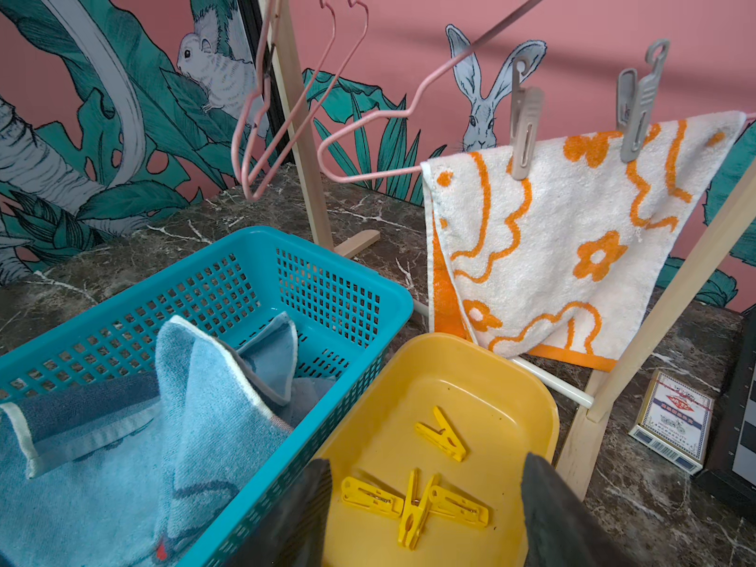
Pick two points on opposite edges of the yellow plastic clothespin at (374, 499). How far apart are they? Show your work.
Actual size: about 5.6 cm
Edge pixels: (341, 487), (402, 510)
Size in the image = sqrt((402 - 341)^2 + (510 - 487)^2) = 65 px
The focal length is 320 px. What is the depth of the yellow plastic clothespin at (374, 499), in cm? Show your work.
Distance = focal length * actual size / size in the image = 320 * 5.6 / 65 = 27.6 cm
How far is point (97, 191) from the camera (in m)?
0.569
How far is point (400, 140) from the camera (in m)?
0.669
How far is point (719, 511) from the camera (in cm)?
28.9
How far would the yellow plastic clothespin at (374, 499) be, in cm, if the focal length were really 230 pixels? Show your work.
Distance = focal length * actual size / size in the image = 230 * 5.6 / 65 = 19.8 cm
